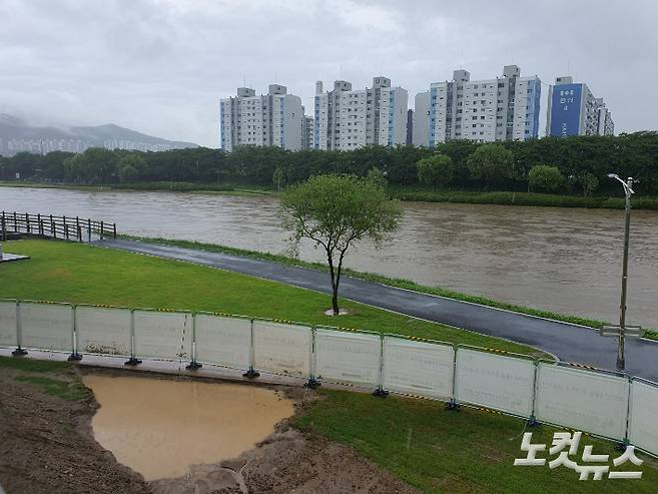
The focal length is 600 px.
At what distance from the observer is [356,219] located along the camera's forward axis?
18.7m

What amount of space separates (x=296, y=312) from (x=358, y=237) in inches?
127

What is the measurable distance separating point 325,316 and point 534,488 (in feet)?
33.5

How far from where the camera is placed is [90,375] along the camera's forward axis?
12886mm

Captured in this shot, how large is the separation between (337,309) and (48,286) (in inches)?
414

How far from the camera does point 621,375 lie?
1157cm

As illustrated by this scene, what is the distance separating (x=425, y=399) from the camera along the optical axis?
11.7 m

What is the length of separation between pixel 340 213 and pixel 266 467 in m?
10.4

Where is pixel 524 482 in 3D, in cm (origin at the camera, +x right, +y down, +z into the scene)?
(279, 336, 856)

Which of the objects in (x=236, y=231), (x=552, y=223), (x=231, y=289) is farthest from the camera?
(x=552, y=223)

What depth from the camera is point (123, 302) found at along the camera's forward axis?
19.1 m

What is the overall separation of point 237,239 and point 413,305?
2349cm

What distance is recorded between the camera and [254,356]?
497 inches

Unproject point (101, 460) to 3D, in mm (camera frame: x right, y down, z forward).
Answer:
(-3453, 3240, 9106)

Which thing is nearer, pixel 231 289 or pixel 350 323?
pixel 350 323

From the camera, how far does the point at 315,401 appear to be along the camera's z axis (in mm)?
11586

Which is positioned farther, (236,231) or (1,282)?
(236,231)

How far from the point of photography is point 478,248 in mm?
38445

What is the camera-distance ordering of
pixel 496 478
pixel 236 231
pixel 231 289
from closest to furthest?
pixel 496 478 → pixel 231 289 → pixel 236 231

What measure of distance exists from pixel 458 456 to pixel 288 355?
428cm

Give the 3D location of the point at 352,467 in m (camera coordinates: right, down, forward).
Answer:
(0.34, 3.30, 8.98)

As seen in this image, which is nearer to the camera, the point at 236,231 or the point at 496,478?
the point at 496,478

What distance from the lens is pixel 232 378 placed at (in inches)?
500
